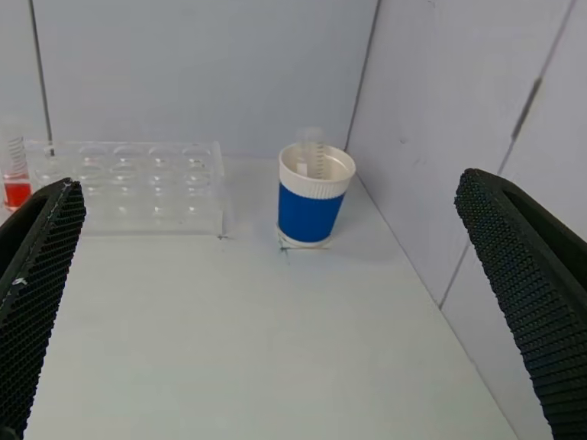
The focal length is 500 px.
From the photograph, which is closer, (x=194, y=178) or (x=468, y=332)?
(x=468, y=332)

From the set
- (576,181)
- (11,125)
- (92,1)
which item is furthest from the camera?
(11,125)

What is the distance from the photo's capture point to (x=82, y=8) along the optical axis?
20.53 inches

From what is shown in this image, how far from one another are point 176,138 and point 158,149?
0.036 m

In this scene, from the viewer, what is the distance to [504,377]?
1.335ft

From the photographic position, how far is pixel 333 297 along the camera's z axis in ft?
1.580

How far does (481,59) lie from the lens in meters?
0.424

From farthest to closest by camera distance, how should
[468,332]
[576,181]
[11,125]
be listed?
[11,125] > [468,332] > [576,181]

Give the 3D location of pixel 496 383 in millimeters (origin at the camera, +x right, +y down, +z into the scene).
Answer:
(158, 129, 416)

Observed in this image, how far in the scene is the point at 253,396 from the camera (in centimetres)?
37.9

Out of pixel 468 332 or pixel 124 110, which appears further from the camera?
pixel 124 110

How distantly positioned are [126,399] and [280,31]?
0.441 m

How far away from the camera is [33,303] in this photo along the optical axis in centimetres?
8.9

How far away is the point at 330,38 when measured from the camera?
24.06 inches

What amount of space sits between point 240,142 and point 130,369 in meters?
0.370

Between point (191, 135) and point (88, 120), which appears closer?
point (88, 120)

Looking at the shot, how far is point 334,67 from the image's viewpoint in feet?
2.085

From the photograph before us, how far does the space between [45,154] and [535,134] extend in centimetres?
54.2

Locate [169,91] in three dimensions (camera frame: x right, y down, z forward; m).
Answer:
(-0.155, -0.161, 0.602)

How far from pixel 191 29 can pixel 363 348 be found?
1.304ft

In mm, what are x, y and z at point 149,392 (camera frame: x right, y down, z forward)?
(-109, 130, 365)

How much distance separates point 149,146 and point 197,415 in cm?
38.4

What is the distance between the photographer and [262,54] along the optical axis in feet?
1.976
